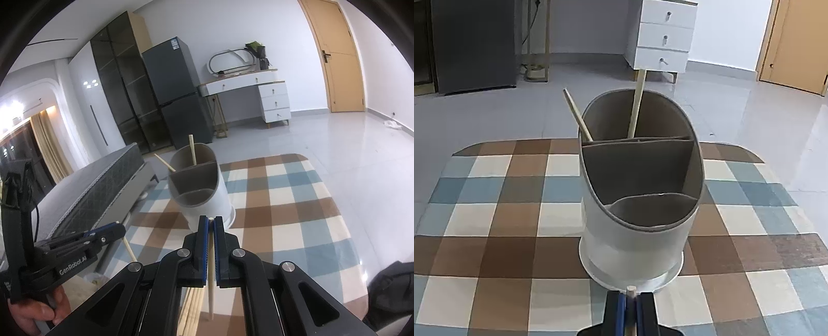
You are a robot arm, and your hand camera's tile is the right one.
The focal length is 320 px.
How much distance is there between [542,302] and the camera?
0.964 feet

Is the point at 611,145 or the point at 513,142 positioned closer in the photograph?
the point at 611,145

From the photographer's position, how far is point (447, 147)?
3.844 ft

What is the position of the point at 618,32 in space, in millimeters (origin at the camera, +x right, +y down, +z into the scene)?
(-23, -999, 2191)

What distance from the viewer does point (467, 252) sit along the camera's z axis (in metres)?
0.336

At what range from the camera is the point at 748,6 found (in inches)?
85.80

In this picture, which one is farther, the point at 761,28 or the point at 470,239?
the point at 761,28

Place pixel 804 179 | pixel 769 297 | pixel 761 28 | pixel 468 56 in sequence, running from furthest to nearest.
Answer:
1. pixel 761 28
2. pixel 468 56
3. pixel 804 179
4. pixel 769 297

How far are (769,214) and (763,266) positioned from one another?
0.114 m

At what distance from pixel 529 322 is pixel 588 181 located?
0.487ft

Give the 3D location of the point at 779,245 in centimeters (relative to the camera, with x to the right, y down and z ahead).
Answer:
(22.0, 10.1, 39.4)

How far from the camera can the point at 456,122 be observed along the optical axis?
4.465 ft

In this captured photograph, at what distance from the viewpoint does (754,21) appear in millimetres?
2264

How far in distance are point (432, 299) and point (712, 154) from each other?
1.658ft

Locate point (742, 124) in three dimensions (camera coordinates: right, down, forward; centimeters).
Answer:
(65.3, -25.6, 164.3)

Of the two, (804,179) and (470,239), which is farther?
(804,179)

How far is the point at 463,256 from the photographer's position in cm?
32.9

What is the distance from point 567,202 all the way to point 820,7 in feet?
9.811

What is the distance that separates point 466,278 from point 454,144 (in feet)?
3.482

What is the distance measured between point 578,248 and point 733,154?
1.215 ft

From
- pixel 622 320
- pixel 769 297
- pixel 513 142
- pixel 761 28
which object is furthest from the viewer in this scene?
pixel 761 28

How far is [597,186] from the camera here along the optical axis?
28.7 cm

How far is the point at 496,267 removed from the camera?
0.323m
